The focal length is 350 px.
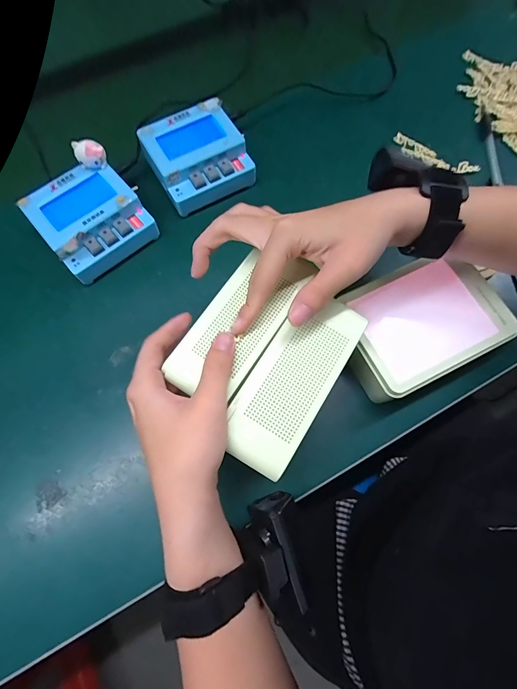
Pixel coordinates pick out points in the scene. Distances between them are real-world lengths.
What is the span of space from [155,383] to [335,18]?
643mm

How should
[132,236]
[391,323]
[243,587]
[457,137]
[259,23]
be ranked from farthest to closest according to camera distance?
[259,23] → [457,137] → [132,236] → [391,323] → [243,587]

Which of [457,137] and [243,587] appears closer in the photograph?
[243,587]

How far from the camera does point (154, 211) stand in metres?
0.42

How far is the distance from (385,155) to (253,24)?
0.42 metres

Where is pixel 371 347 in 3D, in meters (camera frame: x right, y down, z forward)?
(0.098, 0.003, 0.301)

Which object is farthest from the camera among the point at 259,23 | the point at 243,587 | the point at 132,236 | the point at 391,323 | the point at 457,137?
the point at 259,23

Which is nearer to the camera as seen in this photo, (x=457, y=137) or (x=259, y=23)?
(x=457, y=137)

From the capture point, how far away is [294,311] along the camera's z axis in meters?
0.22

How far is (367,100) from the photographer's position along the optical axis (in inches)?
18.22

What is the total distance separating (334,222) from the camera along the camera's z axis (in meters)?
0.24

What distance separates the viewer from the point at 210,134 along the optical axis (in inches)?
15.40

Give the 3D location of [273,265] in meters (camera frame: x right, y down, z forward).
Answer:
(0.010, -0.053, 0.235)

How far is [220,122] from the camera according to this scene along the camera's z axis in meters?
0.40

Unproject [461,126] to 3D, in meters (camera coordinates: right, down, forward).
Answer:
(0.261, -0.280, 0.445)

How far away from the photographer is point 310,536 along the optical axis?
0.48 meters

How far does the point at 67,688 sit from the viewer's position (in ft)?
2.42

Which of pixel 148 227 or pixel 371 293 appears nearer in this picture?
pixel 371 293

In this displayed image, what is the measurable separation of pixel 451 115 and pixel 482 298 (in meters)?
0.30

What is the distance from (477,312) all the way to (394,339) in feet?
0.27

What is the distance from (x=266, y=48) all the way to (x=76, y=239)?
0.46m

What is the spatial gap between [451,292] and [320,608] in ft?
1.35

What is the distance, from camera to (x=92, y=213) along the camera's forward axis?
1.168ft
